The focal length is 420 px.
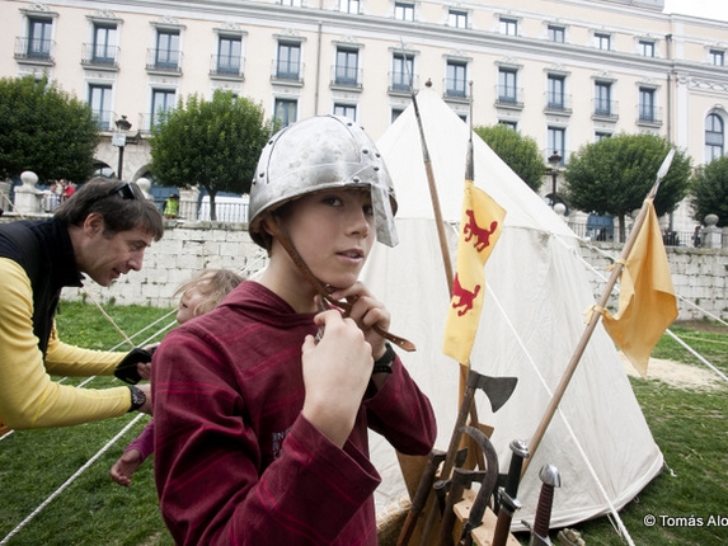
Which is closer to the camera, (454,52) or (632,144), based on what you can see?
(632,144)

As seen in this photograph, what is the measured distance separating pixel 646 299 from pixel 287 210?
94.8 inches

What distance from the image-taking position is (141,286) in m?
11.7

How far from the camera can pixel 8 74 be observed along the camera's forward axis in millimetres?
20675

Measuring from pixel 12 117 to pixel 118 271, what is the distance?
1845cm

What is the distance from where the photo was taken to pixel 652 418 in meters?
5.29

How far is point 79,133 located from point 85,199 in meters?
18.4

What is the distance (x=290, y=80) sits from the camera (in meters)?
23.0

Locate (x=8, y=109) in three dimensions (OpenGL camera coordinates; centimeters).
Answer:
(-1292, 593, -1545)

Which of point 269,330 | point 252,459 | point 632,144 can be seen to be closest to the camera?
point 252,459

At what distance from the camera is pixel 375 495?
3.04 m

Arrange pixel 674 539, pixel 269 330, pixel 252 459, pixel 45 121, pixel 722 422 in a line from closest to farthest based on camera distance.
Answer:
1. pixel 252 459
2. pixel 269 330
3. pixel 674 539
4. pixel 722 422
5. pixel 45 121

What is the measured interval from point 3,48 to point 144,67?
255 inches

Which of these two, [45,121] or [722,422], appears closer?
[722,422]

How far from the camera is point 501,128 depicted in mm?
20688

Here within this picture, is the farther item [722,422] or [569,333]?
[722,422]

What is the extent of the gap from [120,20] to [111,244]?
1022 inches

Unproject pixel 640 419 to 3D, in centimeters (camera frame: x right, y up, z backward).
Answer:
(239, -127, -364)

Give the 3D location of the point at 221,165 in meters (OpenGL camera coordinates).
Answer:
(-5.39, 4.06, -16.03)

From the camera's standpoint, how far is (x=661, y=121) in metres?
25.3

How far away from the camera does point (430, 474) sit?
165 centimetres

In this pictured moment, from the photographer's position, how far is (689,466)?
4051 millimetres

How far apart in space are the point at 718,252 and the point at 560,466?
1624 centimetres
